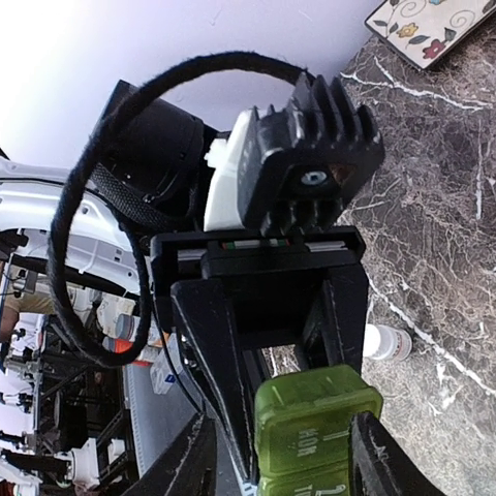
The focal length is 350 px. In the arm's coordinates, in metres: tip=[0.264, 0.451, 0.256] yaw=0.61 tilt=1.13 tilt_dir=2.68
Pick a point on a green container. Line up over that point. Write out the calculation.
Green container: pixel (307, 408)
Where the gripper would land: (281, 428)
Error right in the picture ≈ 0.004 m
Error up in the picture ≈ 0.006 m
Picture right, in the arm's axes = (cos(yaw), sin(yaw)) = (cos(0.61), sin(0.61)) = (0.820, 0.573)
Picture up, in the arm's axes = (-sin(yaw), cos(yaw)) = (-0.573, 0.820)
Move = error right × picture right + error up × picture up = 0.004 × (0.820, 0.573) + 0.006 × (-0.573, 0.820) = (0.000, 0.007) m
New position = tip + move = (0.264, 0.451) + (0.000, 0.007) = (0.264, 0.458) m
Distance to move = √(0.000² + 0.007²) = 0.007 m
Lined up already (within 0.02 m)? 0.007 < 0.02, so yes
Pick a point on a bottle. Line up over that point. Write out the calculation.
Bottle: pixel (385, 343)
Where the gripper would land: (281, 428)
Error right in the picture ≈ -0.074 m, after correcting for the viewing angle (in raw pixels, the point is right of the landing spot)
Error up in the picture ≈ 0.062 m
Picture right, in the arm's axes = (cos(yaw), sin(yaw)) = (cos(0.61), sin(0.61)) = (0.820, 0.573)
Picture up, in the arm's axes = (-sin(yaw), cos(yaw)) = (-0.573, 0.820)
Move = error right × picture right + error up × picture up = -0.074 × (0.820, 0.573) + 0.062 × (-0.573, 0.820) = (-0.096, 0.008) m
New position = tip + move = (0.264, 0.451) + (-0.096, 0.008) = (0.168, 0.459) m
Distance to move = √((-0.096)² + 0.008²) = 0.096 m
Lined up already (within 0.02 m)? 0.096 ≥ 0.02, so no
